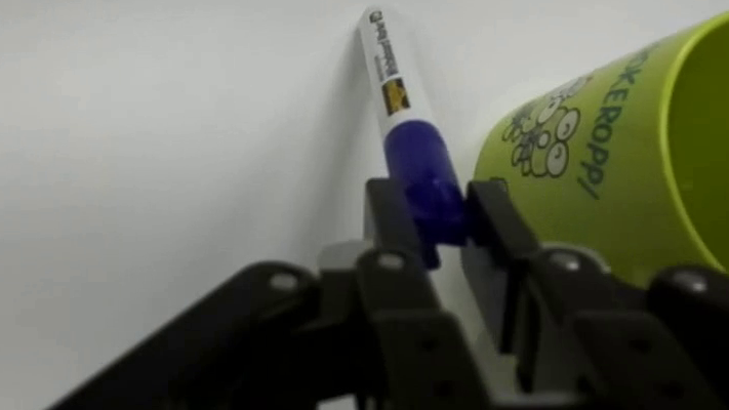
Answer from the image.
[INFO] pixel of the marker: (397,75)
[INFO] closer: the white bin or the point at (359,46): no white bin in view
